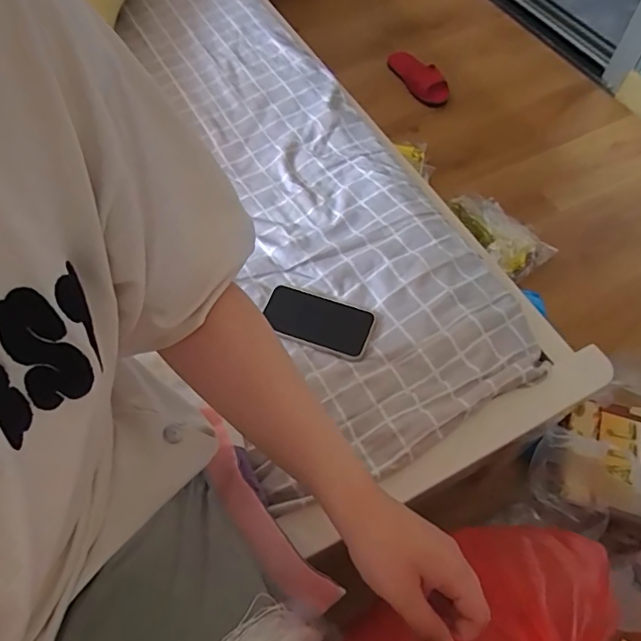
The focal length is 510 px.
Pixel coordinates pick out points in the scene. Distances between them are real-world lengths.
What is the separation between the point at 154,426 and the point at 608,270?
110.9 centimetres

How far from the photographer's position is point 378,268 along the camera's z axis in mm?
703

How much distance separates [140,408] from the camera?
469 mm

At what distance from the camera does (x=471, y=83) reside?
5.141ft

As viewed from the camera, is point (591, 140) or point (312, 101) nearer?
point (312, 101)

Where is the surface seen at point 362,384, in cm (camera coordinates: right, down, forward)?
(5.0, 7.7, 62.2)

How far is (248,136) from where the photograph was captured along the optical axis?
2.812 feet

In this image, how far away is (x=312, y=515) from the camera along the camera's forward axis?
1.777 feet

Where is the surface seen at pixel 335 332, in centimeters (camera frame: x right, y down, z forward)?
(1.9, 1.6, 66.6)

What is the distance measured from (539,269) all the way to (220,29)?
88.7 cm

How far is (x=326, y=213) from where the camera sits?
766mm

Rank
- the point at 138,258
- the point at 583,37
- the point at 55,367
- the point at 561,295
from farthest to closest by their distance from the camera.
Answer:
the point at 583,37
the point at 561,295
the point at 138,258
the point at 55,367

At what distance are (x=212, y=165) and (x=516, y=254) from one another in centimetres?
95.7

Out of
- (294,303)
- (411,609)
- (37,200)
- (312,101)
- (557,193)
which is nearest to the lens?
(37,200)

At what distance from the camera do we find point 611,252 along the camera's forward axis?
1.205 meters

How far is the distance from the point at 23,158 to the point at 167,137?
15.1cm

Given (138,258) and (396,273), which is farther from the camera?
(396,273)

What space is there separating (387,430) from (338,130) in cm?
52.5

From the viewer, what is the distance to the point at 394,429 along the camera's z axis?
1.885 ft

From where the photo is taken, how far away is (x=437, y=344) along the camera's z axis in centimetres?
64.2

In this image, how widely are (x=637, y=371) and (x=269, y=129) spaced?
2.523ft

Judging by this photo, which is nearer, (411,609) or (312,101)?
(411,609)

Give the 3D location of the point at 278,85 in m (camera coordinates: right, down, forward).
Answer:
(-0.075, -0.425, 0.925)
